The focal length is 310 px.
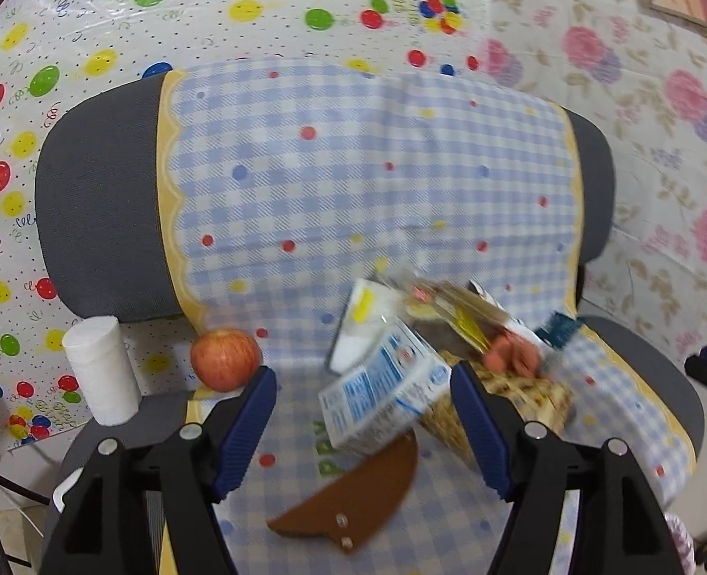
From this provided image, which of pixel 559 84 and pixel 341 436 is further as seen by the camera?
pixel 559 84

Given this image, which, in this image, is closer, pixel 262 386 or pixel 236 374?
pixel 262 386

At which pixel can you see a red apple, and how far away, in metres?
(225,359), 0.301 metres

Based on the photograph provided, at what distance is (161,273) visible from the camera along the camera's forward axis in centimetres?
27.8

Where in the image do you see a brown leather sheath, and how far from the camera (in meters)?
(348, 502), 0.190 meters

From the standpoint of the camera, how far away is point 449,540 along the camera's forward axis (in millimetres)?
161

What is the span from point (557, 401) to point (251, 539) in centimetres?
24.8

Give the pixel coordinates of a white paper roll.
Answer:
(100, 369)

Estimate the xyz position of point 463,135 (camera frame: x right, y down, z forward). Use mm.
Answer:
(134, -189, 332)

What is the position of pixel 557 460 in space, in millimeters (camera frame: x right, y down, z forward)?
(52, 44, 57)

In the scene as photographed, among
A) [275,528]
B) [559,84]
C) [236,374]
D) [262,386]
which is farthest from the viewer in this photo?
[559,84]

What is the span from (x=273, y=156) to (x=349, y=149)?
0.249ft

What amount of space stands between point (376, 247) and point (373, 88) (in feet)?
0.587

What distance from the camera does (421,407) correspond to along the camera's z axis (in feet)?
0.722

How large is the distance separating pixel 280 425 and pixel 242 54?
0.481 meters

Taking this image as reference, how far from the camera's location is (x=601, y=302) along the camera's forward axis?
21.15 inches

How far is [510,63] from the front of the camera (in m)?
0.533

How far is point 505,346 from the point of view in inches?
8.56

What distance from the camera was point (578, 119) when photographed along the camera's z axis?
1.206 ft

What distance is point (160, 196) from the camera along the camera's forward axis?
0.256 m
